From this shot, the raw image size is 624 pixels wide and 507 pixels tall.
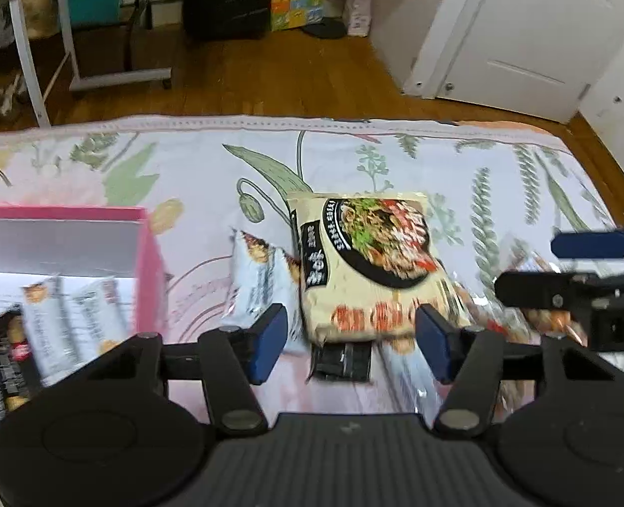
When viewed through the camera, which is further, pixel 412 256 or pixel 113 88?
pixel 113 88

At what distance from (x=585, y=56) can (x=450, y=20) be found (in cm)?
74.3

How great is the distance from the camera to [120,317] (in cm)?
30.9

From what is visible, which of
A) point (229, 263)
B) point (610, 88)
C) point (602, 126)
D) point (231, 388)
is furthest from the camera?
point (602, 126)

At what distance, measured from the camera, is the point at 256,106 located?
3.780 feet

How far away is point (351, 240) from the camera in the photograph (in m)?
0.334

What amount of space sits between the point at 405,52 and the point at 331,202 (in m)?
1.207

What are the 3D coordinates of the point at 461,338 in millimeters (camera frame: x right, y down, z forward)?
(44, 26, 104)

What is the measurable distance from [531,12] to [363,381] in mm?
1422

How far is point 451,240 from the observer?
411 millimetres

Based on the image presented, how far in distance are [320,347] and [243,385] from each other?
251 mm

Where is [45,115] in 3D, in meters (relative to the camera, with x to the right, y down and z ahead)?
(-0.727, -0.345, 0.760)

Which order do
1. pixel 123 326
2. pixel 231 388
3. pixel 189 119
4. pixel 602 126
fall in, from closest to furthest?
pixel 231 388, pixel 123 326, pixel 189 119, pixel 602 126

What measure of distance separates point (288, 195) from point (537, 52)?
1.406 metres

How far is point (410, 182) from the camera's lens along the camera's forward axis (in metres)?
0.448

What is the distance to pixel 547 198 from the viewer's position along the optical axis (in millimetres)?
477

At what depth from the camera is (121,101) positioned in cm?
105.1

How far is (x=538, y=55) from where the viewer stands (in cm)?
116.1

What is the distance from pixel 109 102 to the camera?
40.85 inches

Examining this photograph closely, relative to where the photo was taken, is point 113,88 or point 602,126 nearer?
point 113,88

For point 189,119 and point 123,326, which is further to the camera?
point 189,119

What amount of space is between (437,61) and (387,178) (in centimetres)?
104.0

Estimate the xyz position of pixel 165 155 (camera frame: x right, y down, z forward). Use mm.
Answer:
(-179, -114, 416)
